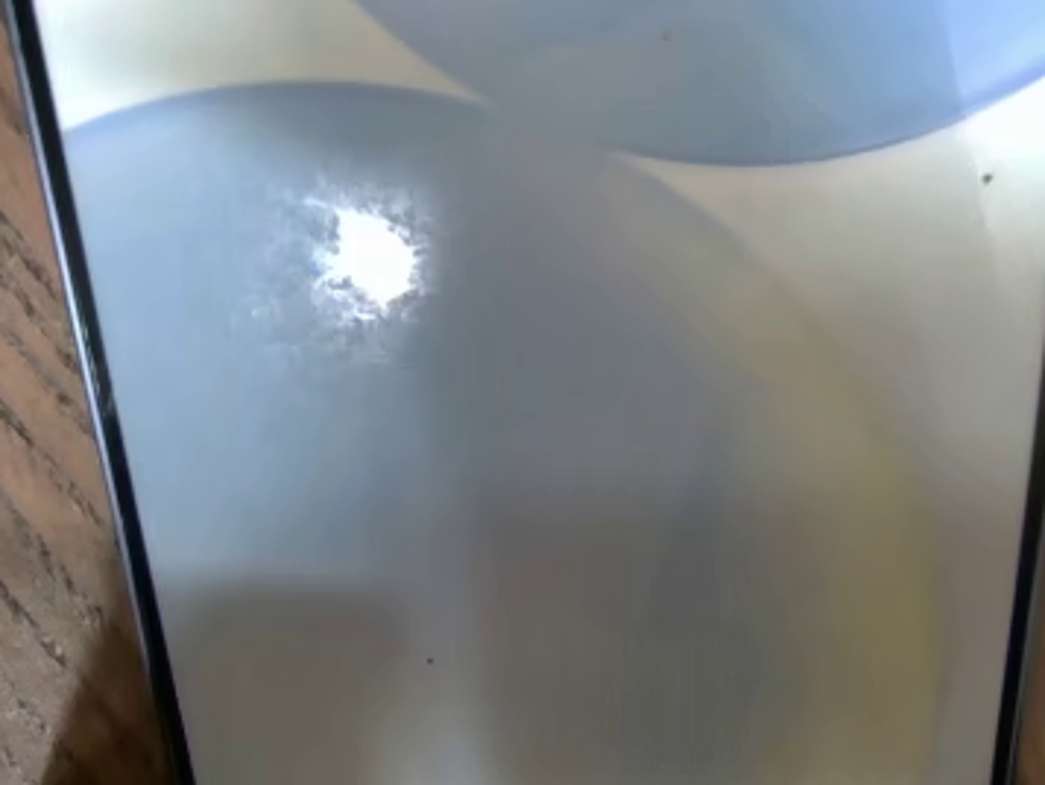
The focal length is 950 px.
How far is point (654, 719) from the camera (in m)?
0.088
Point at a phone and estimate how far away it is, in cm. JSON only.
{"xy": [575, 276], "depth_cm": 7.5}
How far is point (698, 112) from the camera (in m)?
0.072
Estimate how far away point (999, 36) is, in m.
0.071
